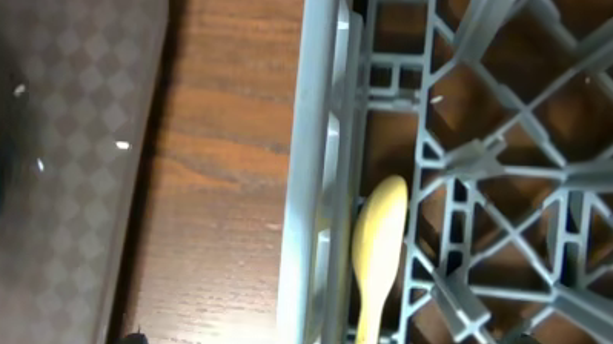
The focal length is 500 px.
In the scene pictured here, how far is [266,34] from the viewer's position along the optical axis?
0.844ft

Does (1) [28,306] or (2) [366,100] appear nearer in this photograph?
(2) [366,100]

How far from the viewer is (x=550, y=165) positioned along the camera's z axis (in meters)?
0.222

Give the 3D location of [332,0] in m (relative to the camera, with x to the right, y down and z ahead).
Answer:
(0.008, -0.052, 0.155)

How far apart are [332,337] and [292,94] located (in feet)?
0.395

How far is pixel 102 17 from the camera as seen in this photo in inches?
10.59

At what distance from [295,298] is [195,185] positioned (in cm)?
12.7

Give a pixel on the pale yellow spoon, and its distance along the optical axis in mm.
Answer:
(374,274), 211 mm

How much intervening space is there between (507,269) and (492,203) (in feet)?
0.102

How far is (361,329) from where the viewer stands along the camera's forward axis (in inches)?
8.54

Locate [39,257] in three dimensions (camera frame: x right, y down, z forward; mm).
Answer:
(-144, 46, 270)

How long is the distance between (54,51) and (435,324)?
9.60 inches

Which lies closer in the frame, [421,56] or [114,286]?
[421,56]

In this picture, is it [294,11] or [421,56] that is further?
[294,11]

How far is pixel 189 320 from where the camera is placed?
259mm

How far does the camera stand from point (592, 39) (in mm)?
197

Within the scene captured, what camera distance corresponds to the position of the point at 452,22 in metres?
0.237

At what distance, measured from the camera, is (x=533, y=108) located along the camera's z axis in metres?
0.211
